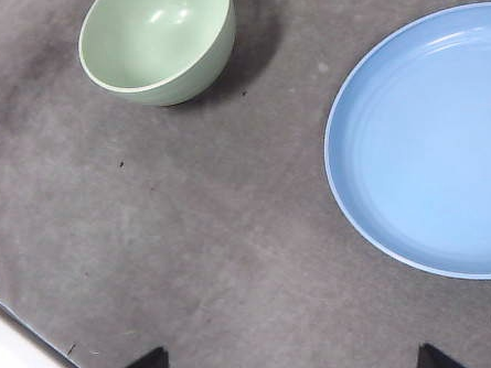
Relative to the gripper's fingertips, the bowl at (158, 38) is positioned 5 inches left, 3 inches up and 15 inches forward.
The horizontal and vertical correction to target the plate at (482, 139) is 5 inches right and 1 inch up.
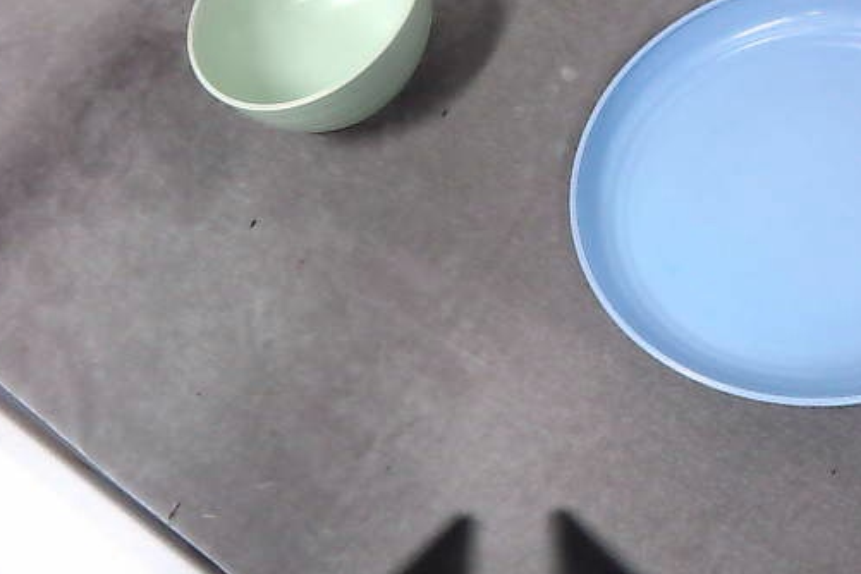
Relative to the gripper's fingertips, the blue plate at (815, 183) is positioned 5 inches right, 1 inch up and 10 inches forward.
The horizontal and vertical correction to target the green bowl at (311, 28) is 5 inches left and 3 inches up.
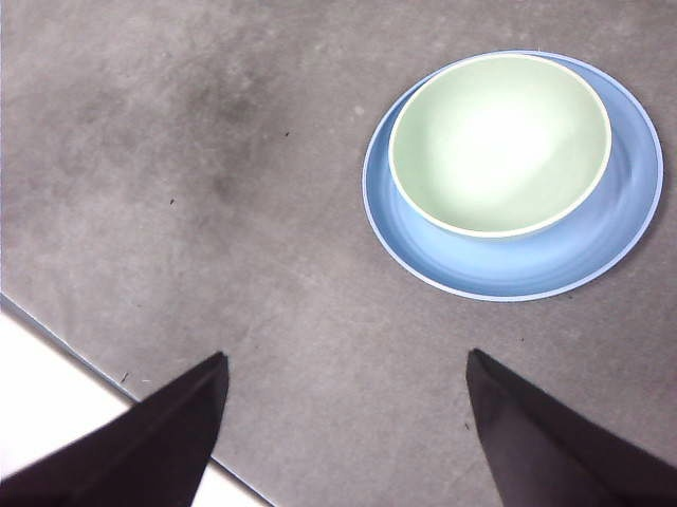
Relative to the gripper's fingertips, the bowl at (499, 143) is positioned 5 inches right, 1 inch up and 11 inches forward.
